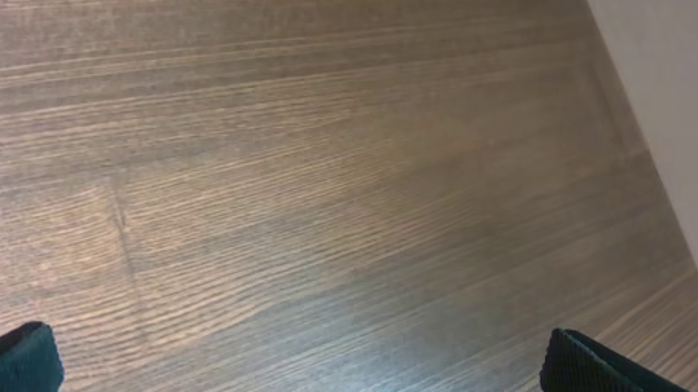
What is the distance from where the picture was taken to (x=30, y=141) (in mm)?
250

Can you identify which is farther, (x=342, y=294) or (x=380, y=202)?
(x=380, y=202)

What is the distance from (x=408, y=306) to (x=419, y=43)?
203 mm

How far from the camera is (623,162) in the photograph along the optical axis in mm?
496

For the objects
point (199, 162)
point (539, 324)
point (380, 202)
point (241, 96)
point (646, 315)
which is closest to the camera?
point (199, 162)

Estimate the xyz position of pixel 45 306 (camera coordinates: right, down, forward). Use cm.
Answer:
(-15.3, 5.6, 24.2)

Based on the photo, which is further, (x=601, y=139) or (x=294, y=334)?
(x=601, y=139)

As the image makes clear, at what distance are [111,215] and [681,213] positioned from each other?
0.519 meters

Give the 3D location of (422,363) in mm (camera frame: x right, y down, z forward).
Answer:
(48, 111, 346)

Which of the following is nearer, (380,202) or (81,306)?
(81,306)

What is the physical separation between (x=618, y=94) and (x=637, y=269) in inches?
6.74

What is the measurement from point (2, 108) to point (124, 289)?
11.6 centimetres

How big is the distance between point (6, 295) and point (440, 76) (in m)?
0.330

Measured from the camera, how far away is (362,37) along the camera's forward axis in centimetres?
37.3

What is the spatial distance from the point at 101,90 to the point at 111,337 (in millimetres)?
137

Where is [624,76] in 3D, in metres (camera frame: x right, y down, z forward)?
(0.275, -0.121, 0.523)

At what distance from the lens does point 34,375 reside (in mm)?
83

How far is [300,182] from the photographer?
1.067 feet

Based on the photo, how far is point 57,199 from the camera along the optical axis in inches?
9.93

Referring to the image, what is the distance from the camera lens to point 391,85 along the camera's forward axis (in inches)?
14.89

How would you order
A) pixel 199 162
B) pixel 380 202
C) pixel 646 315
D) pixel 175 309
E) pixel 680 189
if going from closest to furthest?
pixel 175 309
pixel 199 162
pixel 380 202
pixel 646 315
pixel 680 189

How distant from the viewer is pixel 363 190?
0.348 m

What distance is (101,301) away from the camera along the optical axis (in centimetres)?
25.5
